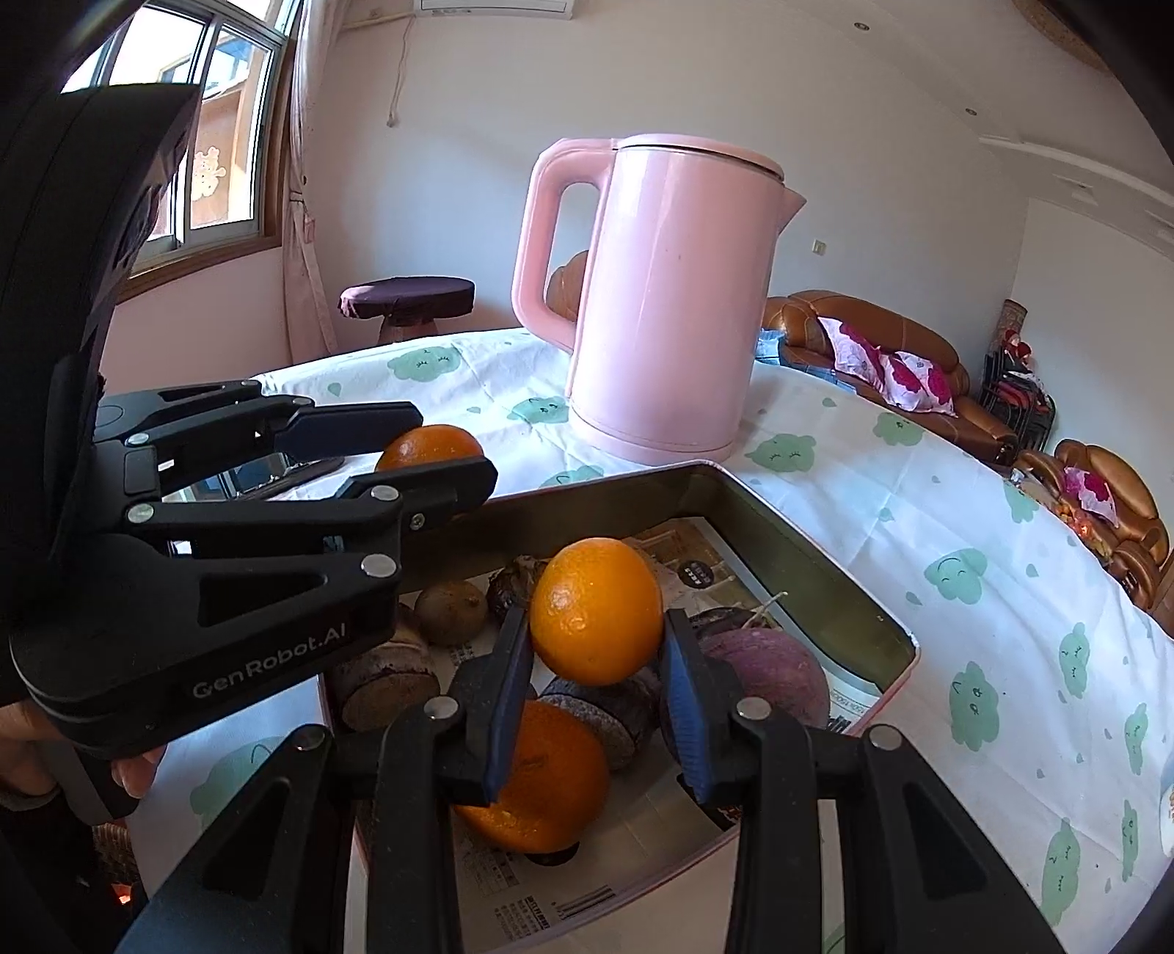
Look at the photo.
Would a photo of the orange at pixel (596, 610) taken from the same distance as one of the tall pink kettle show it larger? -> No
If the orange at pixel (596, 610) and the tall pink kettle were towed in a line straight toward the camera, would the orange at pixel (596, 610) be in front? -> Yes
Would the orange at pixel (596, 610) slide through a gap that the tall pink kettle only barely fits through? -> Yes
